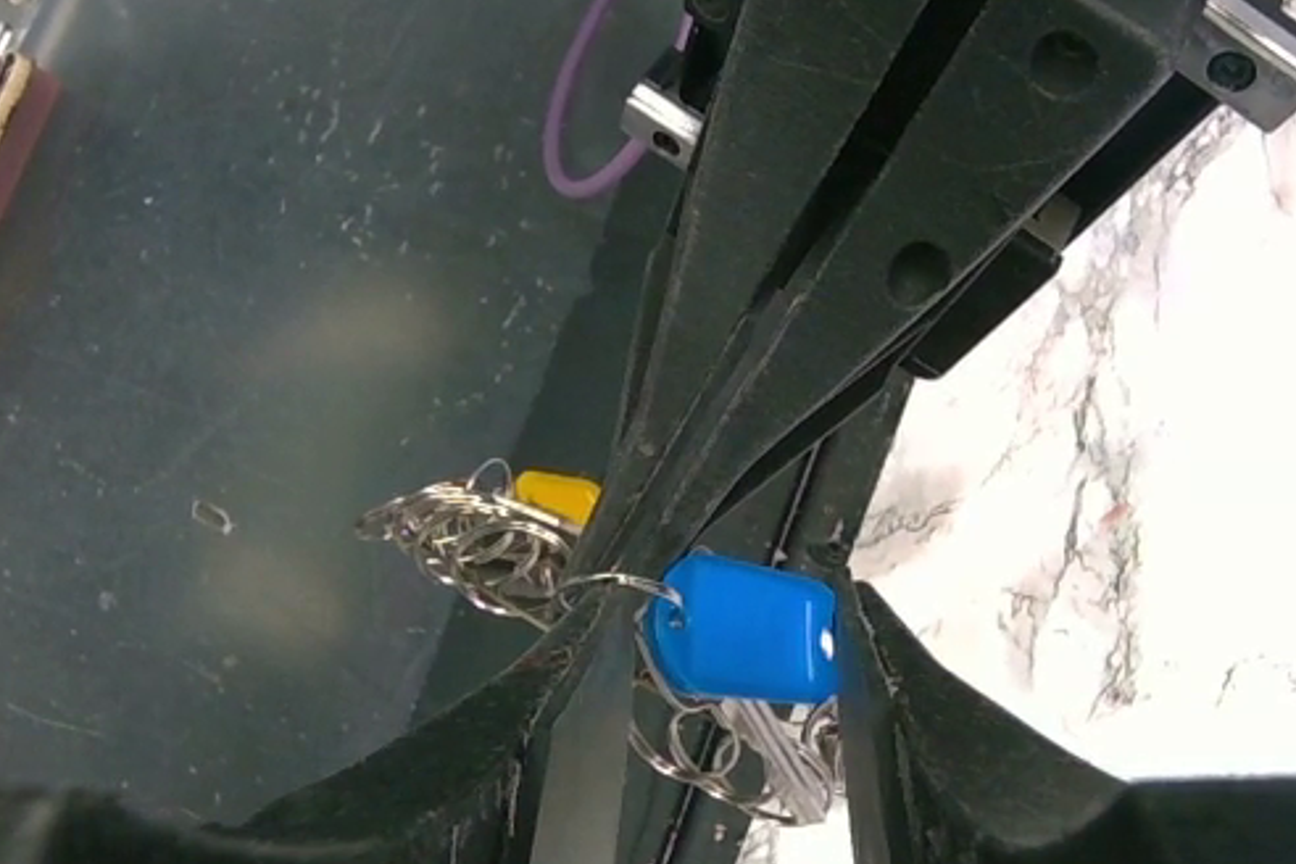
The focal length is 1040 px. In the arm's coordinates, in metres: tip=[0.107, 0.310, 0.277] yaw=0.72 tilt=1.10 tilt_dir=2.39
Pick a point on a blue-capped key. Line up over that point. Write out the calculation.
Blue-capped key: pixel (752, 633)
Spot straight below the gripper: (759, 612)
Offset right in the image ≈ -0.002 m
Offset up in the image ≈ -0.004 m
Image right, in the arm's axes = (cos(yaw), sin(yaw)) = (cos(0.72), sin(0.72)) = (0.752, 0.659)
Image up, in the arm's axes = (-sin(yaw), cos(yaw)) = (-0.659, 0.752)
Move = offset right × image right + offset up × image up = -0.002 × (0.752, 0.659) + (-0.004) × (-0.659, 0.752) = (0.001, -0.004) m
Target = tip + move = (0.107, 0.310) + (0.001, -0.004) = (0.108, 0.306) m
Distance to move = √(0.001² + (-0.004)²) = 0.004 m
Already lined up (within 0.02 m)? 0.004 < 0.02, so yes
